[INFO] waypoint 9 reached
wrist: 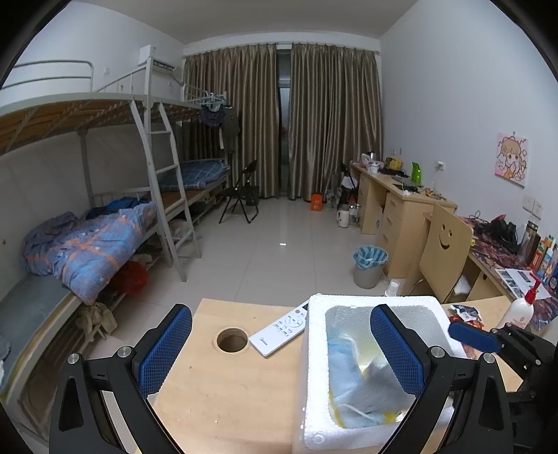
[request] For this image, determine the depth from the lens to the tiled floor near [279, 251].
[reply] approximately 195 centimeters
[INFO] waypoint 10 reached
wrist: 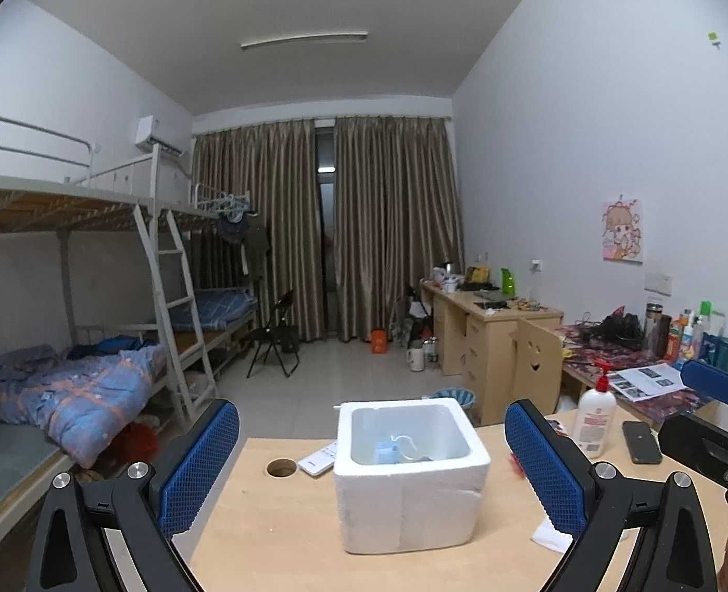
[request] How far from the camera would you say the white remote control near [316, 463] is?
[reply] approximately 49 centimeters
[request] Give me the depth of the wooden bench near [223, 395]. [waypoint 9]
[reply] approximately 24 centimeters
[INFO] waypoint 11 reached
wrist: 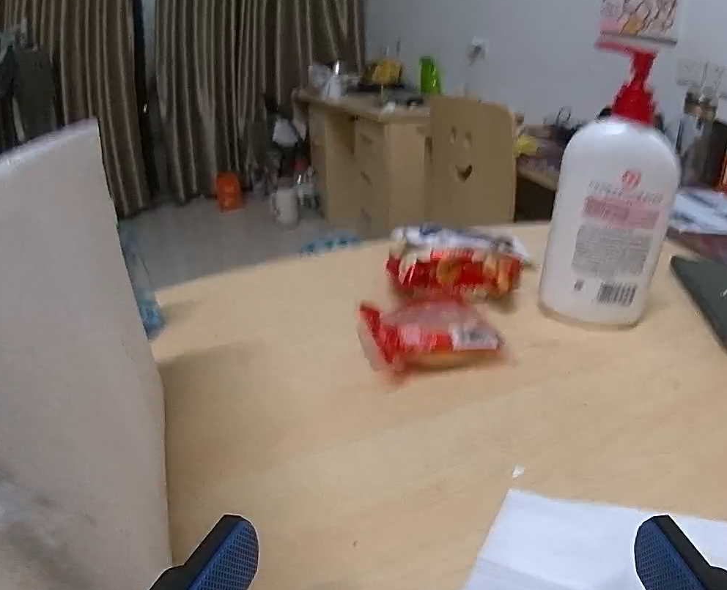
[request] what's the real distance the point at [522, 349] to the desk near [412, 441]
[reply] approximately 10 centimeters
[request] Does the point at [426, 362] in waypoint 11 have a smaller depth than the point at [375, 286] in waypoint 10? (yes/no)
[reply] yes
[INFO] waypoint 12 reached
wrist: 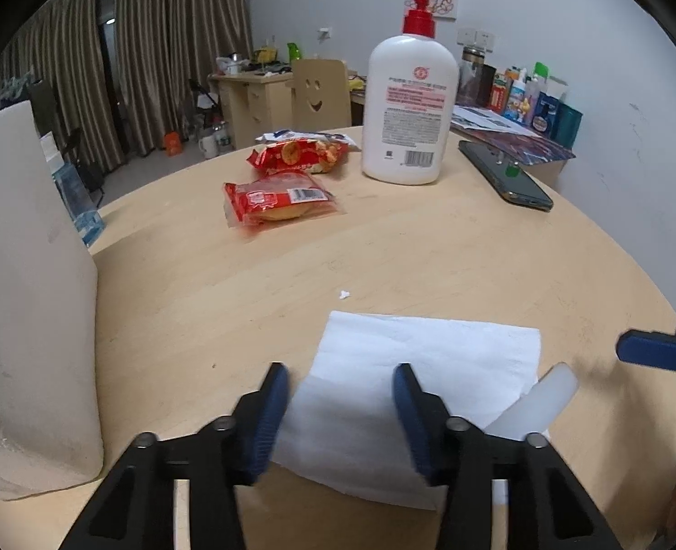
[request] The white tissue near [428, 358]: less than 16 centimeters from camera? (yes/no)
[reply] yes
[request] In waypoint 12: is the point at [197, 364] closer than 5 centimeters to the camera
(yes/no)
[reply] no
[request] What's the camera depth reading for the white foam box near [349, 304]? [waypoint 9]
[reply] approximately 22 centimeters
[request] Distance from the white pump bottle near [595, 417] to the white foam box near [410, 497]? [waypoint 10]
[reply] approximately 37 centimeters
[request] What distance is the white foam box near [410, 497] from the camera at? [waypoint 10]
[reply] approximately 29 centimeters
